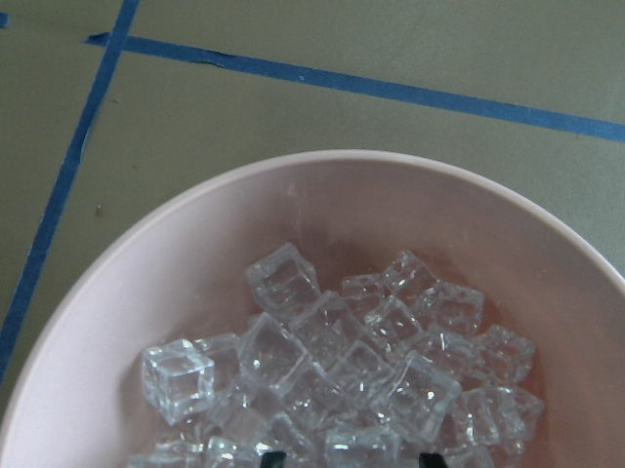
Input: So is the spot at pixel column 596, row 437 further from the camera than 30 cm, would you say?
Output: nope
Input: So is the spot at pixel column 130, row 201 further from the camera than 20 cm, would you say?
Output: yep
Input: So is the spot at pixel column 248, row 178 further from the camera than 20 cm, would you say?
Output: nope
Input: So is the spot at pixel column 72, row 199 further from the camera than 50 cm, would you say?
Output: nope
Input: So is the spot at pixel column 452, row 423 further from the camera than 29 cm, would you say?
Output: nope
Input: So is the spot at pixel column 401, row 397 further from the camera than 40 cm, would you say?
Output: nope
